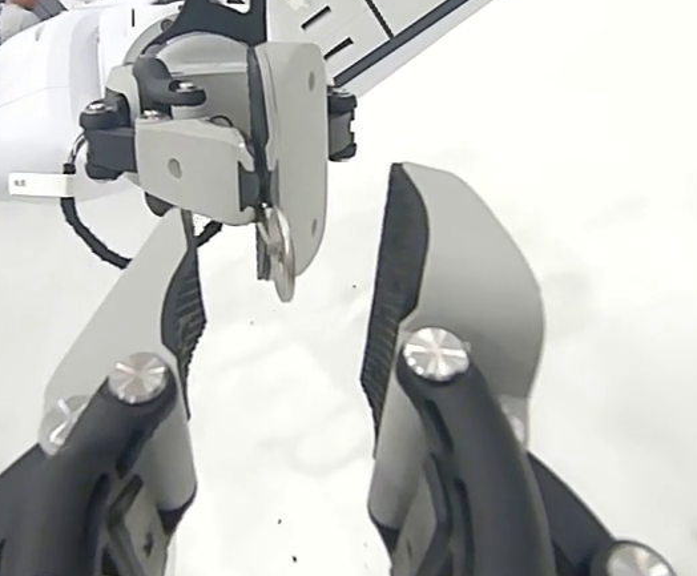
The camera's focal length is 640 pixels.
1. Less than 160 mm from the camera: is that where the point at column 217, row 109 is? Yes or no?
No
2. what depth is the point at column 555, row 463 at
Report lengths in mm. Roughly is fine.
Approximately 293 mm.
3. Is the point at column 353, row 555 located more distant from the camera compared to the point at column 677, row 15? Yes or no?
No
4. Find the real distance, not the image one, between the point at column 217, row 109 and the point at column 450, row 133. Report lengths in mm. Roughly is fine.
Straight line: 315 mm.
